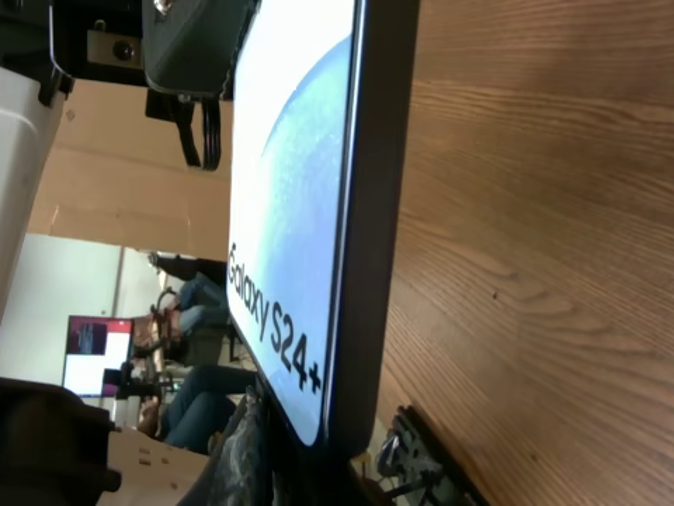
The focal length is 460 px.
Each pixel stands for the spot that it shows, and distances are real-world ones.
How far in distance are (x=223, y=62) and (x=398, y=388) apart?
20.85 inches

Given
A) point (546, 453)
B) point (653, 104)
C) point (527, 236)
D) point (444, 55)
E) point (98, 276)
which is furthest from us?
point (98, 276)

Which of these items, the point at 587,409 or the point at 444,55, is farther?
the point at 444,55

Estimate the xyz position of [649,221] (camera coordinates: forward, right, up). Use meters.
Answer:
(0.350, 0.224, 0.023)

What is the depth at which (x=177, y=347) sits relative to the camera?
3.268 m

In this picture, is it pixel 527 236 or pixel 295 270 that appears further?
pixel 527 236

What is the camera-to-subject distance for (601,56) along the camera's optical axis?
0.398 metres

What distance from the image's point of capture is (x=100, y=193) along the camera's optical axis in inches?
27.08

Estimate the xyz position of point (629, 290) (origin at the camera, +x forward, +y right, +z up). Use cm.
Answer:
(35.6, 21.4, -2.7)

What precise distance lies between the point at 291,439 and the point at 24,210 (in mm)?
186

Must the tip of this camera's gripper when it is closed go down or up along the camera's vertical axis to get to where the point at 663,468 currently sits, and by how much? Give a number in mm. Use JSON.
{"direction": "down", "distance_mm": 109}

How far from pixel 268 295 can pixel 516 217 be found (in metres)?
0.416

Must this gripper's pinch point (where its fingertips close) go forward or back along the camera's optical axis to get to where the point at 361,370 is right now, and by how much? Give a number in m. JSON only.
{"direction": "back", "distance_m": 0.032}

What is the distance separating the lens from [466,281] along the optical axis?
50.4cm

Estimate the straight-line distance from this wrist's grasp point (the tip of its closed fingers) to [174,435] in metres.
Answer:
2.048

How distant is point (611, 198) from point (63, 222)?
701 millimetres

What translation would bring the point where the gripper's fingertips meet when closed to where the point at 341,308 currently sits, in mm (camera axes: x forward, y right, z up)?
(-35, 10, 27)

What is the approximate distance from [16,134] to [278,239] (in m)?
0.162

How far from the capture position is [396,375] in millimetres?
592

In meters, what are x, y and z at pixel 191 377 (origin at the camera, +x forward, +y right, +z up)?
(2.025, -0.667, -0.568)

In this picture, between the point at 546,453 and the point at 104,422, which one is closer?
the point at 104,422

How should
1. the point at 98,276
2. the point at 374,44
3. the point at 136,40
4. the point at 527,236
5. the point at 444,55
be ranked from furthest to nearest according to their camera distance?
1. the point at 98,276
2. the point at 444,55
3. the point at 527,236
4. the point at 136,40
5. the point at 374,44

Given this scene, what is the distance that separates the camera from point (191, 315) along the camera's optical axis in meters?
3.279

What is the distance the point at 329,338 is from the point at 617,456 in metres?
0.378

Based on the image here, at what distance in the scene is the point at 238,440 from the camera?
0.069 meters

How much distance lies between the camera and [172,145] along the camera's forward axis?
2.401 feet

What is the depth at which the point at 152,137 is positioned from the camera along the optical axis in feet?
2.346
